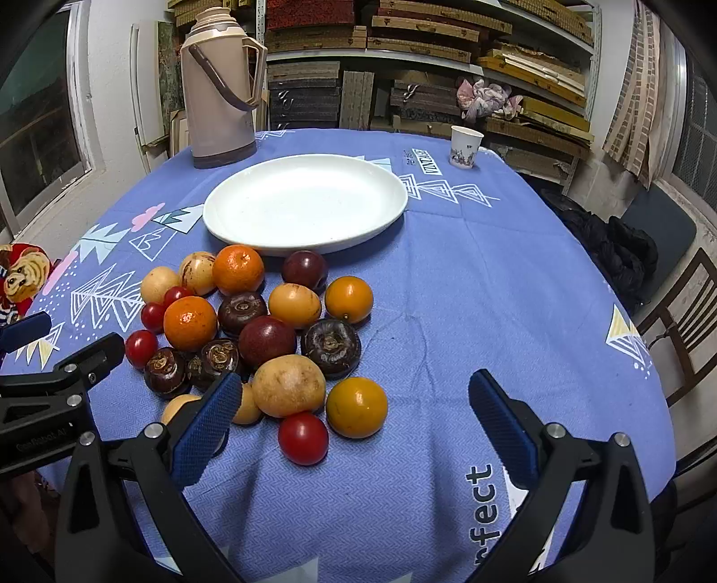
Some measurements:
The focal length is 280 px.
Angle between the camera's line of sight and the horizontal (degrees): 46
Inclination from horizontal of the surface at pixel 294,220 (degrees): 0
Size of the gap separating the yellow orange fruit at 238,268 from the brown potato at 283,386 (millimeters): 92
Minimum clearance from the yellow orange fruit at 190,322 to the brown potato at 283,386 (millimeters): 62
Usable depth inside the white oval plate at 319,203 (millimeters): 29
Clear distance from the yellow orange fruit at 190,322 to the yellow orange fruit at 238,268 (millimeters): 25
